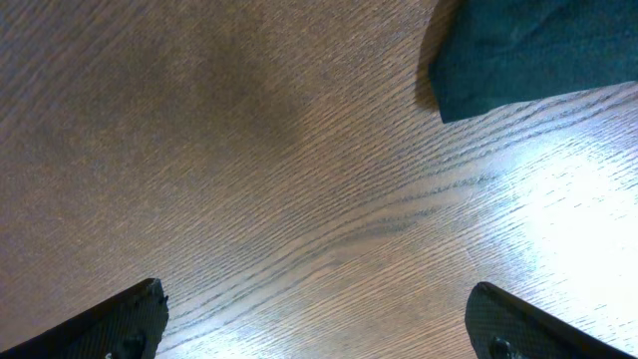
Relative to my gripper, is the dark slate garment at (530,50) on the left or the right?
Right.
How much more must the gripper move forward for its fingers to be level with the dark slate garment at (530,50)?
3 inches.
